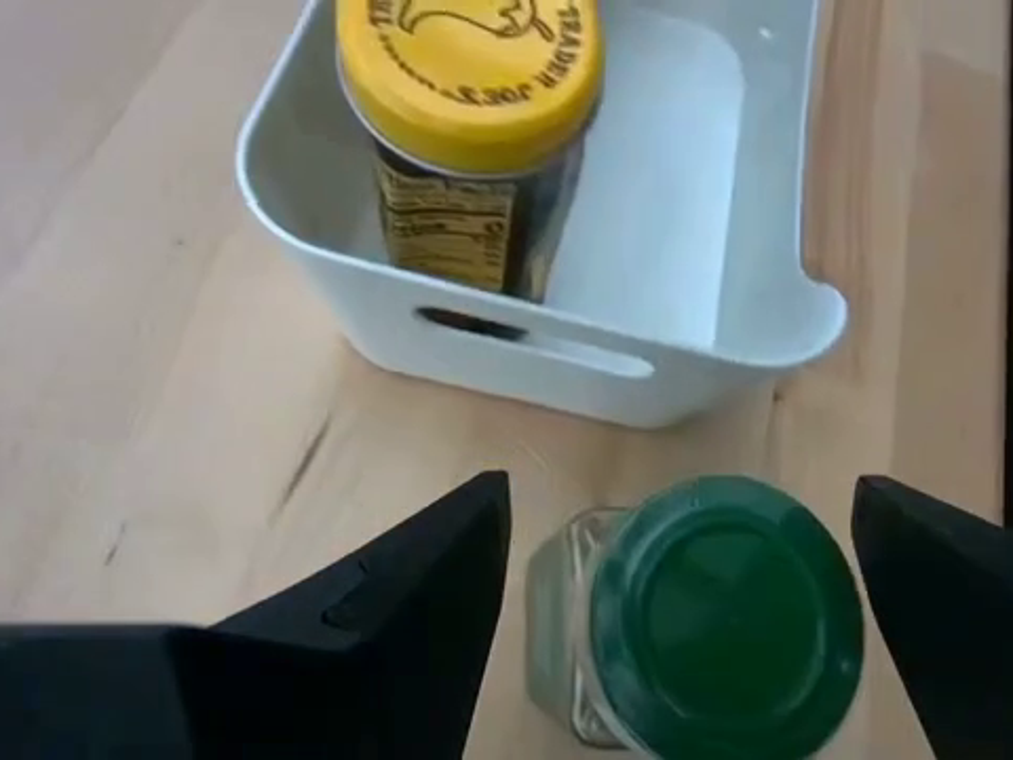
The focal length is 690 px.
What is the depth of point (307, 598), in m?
0.065
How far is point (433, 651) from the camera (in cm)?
7.3
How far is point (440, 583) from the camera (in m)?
0.074
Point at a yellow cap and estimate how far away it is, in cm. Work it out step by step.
Pixel: (473, 72)
Opposite edges: (347, 86), (600, 86)
Size in the image = 600 − 347 = 253 px
Actual size ≈ 4.6 cm
Depth = focal length × actual size ÷ size in the image = 690 × 4.6 ÷ 253 = 12.5 cm
